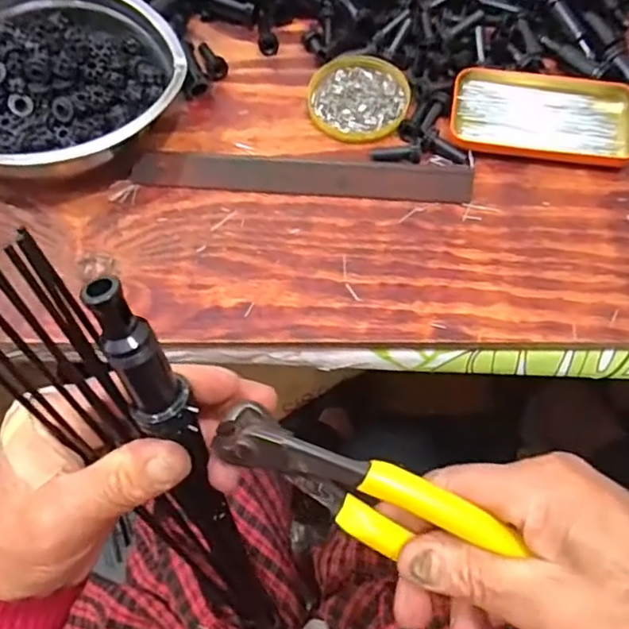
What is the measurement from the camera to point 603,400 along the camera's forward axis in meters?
1.021

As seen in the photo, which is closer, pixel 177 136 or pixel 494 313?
pixel 494 313

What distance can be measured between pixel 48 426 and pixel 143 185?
0.976 ft

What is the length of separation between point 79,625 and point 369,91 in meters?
0.560

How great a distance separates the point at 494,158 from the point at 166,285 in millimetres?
281

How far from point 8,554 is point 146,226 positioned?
29.7 centimetres

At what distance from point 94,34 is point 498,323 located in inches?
16.06

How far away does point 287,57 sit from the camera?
56.6 centimetres

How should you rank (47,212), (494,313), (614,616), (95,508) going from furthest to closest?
(47,212) > (494,313) > (95,508) > (614,616)

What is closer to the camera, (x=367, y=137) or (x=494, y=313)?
(x=494, y=313)

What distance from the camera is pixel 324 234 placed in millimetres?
473

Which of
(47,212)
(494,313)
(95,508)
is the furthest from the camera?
(47,212)

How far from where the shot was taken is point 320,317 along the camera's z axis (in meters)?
0.448

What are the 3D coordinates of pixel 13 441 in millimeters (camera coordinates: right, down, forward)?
(-124, 53, 256)

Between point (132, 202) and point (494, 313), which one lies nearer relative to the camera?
point (494, 313)

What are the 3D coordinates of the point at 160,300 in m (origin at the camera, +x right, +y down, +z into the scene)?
(-0.114, -0.010, 0.457)

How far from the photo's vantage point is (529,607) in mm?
212

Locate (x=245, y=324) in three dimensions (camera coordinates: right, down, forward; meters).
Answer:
(-0.050, 0.007, 0.449)

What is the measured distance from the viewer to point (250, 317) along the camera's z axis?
45.1cm

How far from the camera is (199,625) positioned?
1.516 feet

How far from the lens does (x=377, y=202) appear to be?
49.0 cm

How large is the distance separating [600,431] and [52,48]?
3.167 feet

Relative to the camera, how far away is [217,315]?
44.9 centimetres
